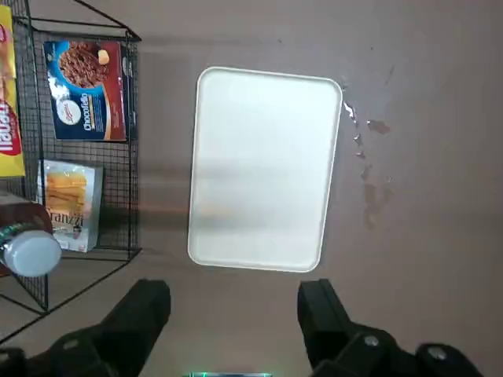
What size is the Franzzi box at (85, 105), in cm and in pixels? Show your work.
Actual span ≈ 15.5 cm
Edges: (82, 42), (88, 140)
Span in pixels = √((88 − 82)² + (140 − 42)²) = 98 px
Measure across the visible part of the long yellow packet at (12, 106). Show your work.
Actual span ≈ 16.3 cm
Edges: (12, 37), (12, 176)
Span in pixels = 176 − 37 = 139 px
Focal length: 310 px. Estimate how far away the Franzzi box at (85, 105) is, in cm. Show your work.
Distance from the camera = focal length × actual span ÷ span in pixels = 310 × 15.5 ÷ 98 = 49.0 cm
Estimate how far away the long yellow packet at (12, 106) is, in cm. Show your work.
Distance from the camera = focal length × actual span ÷ span in pixels = 310 × 16.3 ÷ 139 = 36.4 cm
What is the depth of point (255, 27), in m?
0.538
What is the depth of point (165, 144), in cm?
57.2
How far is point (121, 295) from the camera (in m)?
0.627
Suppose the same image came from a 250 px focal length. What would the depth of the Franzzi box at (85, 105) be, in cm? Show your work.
Distance from the camera = focal length × actual span ÷ span in pixels = 250 × 15.5 ÷ 98 = 39.5 cm
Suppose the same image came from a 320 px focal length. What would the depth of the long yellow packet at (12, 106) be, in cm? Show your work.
Distance from the camera = focal length × actual span ÷ span in pixels = 320 × 16.3 ÷ 139 = 37.5 cm
